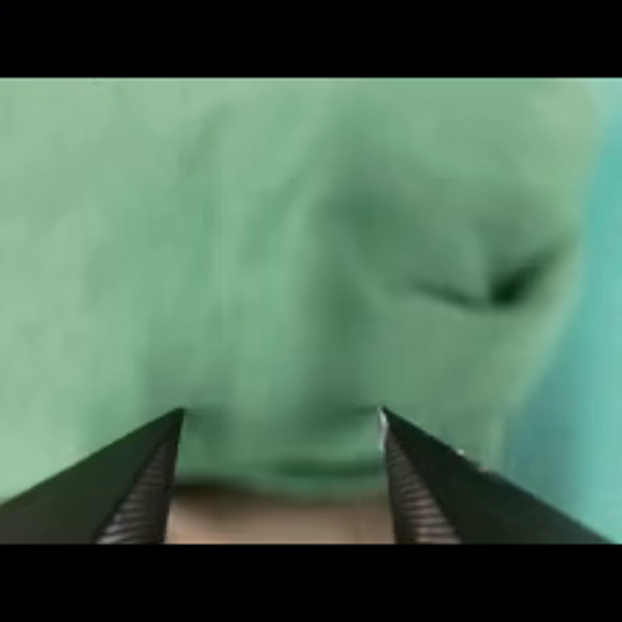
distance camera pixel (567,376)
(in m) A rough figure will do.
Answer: 0.23 meters
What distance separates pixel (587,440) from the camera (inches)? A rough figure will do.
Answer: 9 inches
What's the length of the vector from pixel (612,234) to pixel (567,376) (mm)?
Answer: 51 millimeters
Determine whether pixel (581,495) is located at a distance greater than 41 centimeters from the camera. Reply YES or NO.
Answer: NO
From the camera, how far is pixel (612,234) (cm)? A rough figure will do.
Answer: 23 centimeters
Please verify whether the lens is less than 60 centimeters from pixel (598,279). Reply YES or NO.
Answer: YES
